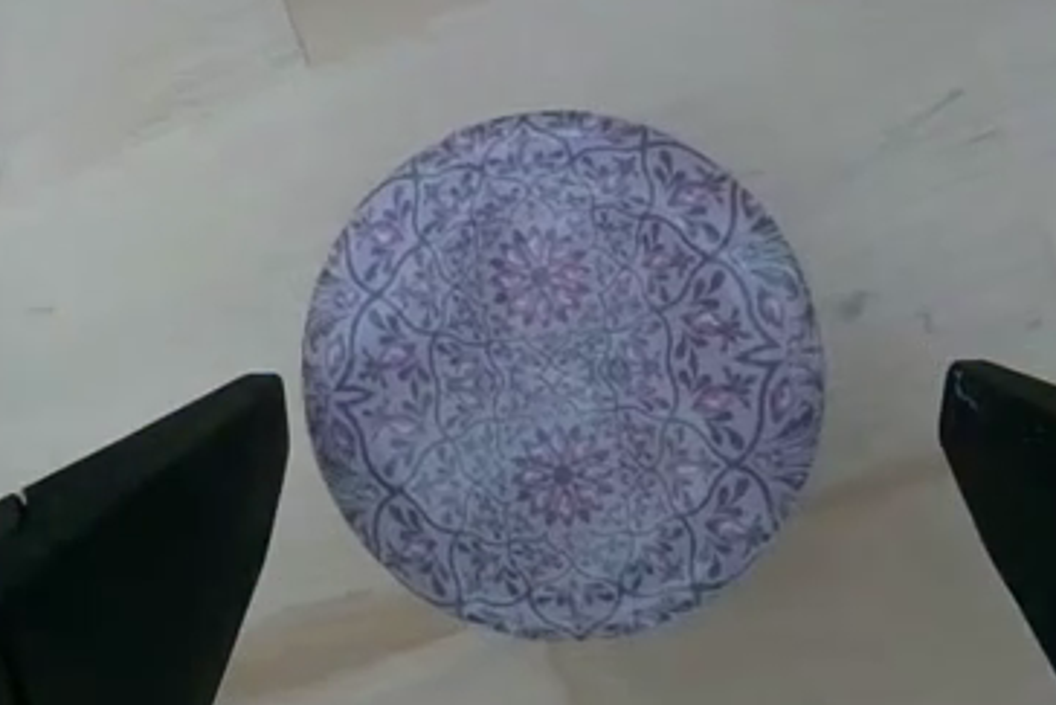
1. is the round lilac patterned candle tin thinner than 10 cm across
Yes
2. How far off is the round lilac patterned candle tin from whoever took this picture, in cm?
I'd estimate 10.9 cm.
